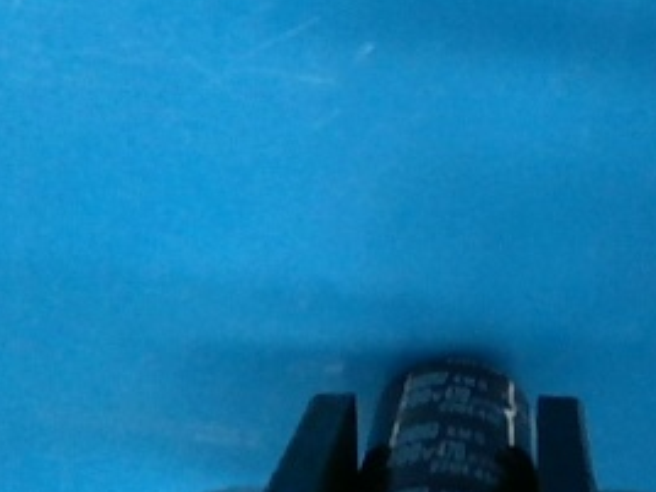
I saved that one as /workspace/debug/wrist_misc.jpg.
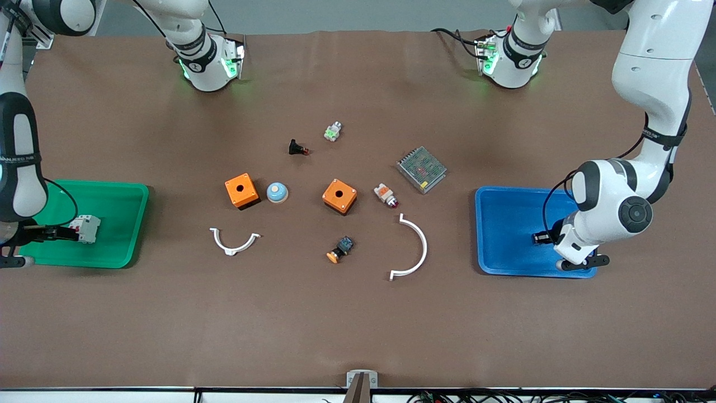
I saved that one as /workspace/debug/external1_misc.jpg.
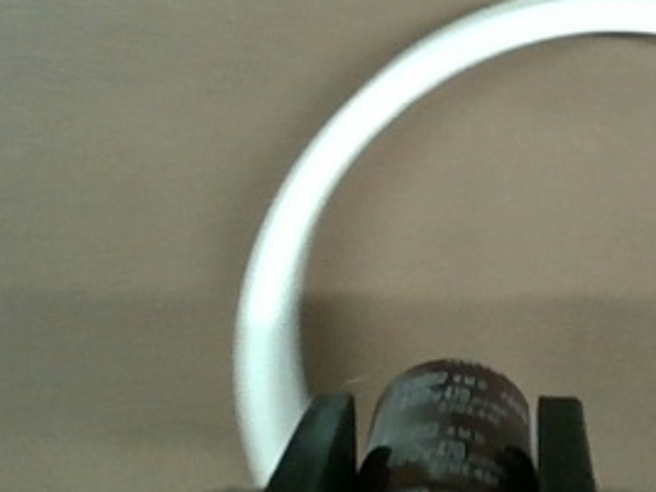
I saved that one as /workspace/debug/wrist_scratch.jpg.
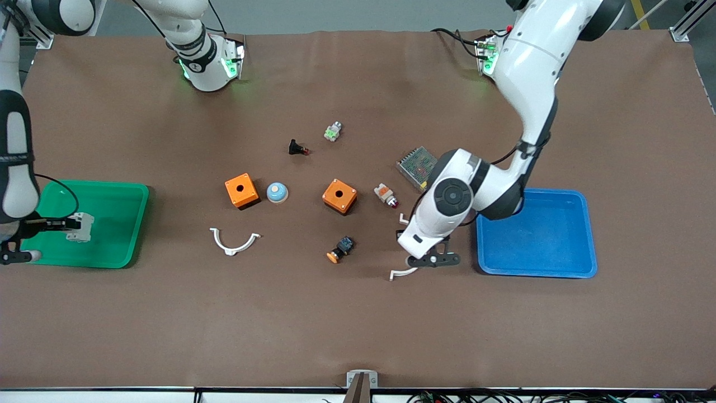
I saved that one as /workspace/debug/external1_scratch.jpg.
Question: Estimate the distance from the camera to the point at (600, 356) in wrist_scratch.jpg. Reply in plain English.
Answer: Estimated at 8.5 in.

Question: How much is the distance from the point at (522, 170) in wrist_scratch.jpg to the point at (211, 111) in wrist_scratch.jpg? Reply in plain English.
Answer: I get 2.7 in.

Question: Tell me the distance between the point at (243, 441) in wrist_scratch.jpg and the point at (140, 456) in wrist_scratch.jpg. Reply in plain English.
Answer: Close to 1.0 in.

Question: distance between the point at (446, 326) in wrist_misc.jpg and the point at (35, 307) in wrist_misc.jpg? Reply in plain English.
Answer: About 2.9 in apart.

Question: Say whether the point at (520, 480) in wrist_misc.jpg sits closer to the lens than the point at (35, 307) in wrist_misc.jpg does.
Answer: Yes.

